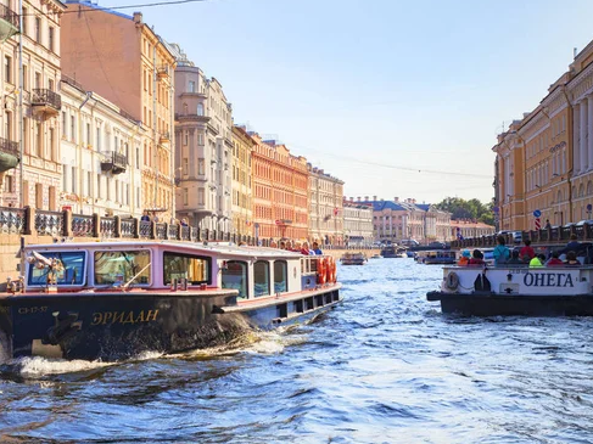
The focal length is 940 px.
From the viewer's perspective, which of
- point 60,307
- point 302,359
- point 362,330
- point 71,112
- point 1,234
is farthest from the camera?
point 71,112

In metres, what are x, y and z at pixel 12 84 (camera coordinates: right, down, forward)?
(-12.79, -6.20, 41.94)

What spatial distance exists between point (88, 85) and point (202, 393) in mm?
52731

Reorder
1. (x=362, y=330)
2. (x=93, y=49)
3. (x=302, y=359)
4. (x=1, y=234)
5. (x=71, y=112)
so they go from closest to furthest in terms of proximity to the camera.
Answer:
(x=302, y=359) → (x=362, y=330) → (x=1, y=234) → (x=71, y=112) → (x=93, y=49)

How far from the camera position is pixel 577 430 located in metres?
11.2

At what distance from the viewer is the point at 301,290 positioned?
2656 cm

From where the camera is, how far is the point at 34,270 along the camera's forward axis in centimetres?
1636

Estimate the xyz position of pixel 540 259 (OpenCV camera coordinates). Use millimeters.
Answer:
(6780, 1051, 26191)

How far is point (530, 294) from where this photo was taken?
24.1 m

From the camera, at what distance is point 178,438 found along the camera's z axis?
1086cm

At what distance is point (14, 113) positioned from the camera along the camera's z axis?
137 ft

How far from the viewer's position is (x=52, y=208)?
152ft

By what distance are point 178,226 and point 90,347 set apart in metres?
35.0

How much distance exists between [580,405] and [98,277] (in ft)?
27.1

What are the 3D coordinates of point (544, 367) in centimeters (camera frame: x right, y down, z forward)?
(420, 247, 1593)

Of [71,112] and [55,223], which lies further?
[71,112]

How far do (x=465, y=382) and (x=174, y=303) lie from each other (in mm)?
5195

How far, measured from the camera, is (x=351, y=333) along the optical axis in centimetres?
2312

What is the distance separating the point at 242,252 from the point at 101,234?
18912 millimetres

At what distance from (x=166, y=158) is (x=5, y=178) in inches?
1225

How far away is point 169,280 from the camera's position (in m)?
16.9

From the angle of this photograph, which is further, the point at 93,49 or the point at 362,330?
the point at 93,49

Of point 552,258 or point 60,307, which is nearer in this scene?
point 60,307
